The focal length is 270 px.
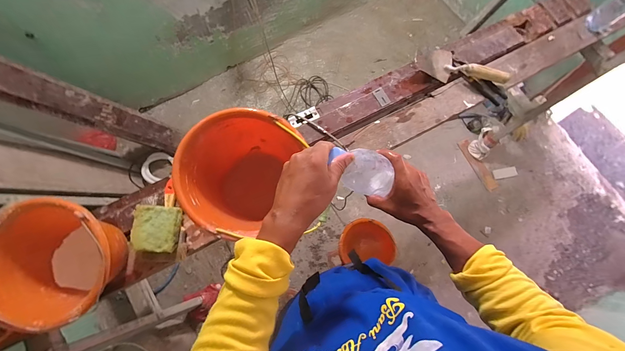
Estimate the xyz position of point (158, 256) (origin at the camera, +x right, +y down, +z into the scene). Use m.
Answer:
(-0.402, 0.212, 0.698)

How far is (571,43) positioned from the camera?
88.5 centimetres

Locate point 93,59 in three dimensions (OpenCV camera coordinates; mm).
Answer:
(-959, -509, 1173)

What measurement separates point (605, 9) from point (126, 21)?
174.6 centimetres

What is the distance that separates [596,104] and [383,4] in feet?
5.39

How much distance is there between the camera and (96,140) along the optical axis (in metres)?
1.51

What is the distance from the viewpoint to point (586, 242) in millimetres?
1411

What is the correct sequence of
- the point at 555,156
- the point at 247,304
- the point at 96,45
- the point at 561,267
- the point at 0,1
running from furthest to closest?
the point at 555,156 > the point at 561,267 > the point at 96,45 > the point at 0,1 > the point at 247,304

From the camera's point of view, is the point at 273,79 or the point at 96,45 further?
the point at 273,79

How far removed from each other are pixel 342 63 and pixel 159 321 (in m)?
1.59

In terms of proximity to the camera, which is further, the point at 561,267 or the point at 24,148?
the point at 561,267

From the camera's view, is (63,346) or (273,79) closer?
(63,346)

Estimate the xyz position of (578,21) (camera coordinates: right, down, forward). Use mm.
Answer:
(902, -522, 908)

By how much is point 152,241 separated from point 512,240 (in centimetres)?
165.9

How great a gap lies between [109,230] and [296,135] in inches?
21.00

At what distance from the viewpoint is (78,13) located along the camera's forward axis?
1012 mm

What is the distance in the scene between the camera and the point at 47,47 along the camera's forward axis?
1.04 meters

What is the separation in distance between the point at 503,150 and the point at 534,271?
66.5cm

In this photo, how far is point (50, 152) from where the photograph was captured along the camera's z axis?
1104 millimetres

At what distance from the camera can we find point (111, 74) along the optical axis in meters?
1.27

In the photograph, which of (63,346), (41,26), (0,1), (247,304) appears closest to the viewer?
(247,304)

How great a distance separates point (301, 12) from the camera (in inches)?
63.80

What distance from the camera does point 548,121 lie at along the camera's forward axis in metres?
1.59
